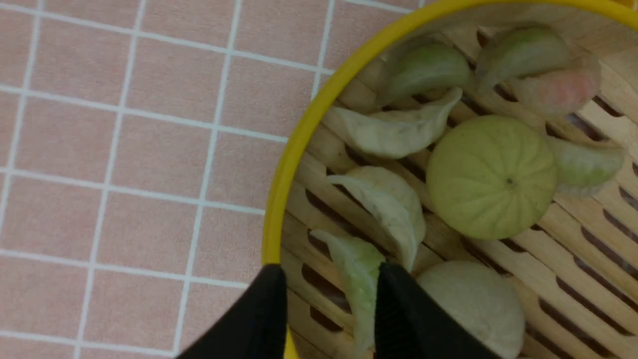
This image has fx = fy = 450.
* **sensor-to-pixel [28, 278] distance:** 21.1 cm
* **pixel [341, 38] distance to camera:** 22.5 cm
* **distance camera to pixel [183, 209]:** 21.8 cm
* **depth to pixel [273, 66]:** 22.2 cm
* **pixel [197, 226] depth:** 21.9 cm
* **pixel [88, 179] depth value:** 21.3 cm
